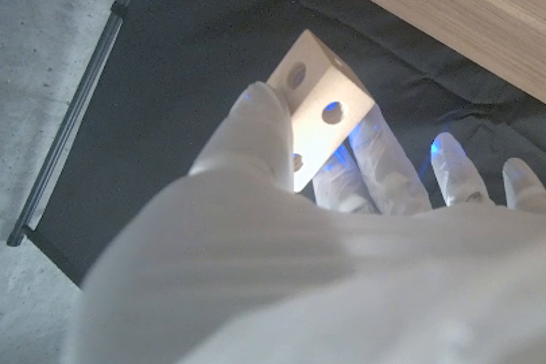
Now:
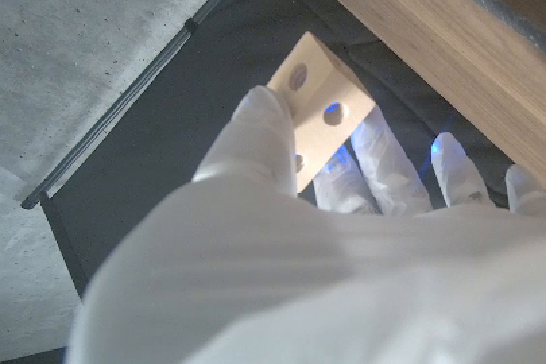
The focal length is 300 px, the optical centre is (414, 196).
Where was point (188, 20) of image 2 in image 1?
[113, 5]
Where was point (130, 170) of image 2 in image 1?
[107, 180]
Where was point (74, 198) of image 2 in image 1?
[60, 223]
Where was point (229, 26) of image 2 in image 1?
[162, 0]
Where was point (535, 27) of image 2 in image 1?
out of view
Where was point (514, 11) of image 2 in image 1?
out of view
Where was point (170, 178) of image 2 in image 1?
[152, 176]
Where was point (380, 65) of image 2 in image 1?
[335, 3]
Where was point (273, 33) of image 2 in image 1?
out of view
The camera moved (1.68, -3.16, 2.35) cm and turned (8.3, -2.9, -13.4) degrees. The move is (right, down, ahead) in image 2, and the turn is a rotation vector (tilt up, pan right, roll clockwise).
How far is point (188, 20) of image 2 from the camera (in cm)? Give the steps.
Match in image 1: (113, 5)
Lens distortion: small, but non-square pixels can throw off triangulation
Estimated depth: about 72.2 cm
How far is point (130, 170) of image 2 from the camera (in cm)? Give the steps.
Match in image 1: (107, 180)
Lens distortion: small
Corrected for the turn = (107, 180) rotated by (-8.3, 2.9, 13.4) degrees = (147, 158)
Shift in x = 147 - 130 = 17 px
Pixels from centre = 147 - 414 = -267 px
Depth = (focal length * move right - pixels from centre * move ahead) / shift = (300 * 1.68 - (-267) * 2.35) / 17 = (504 - (-627.45)) / 17 = 1131.45 / 17 = 66.6 cm
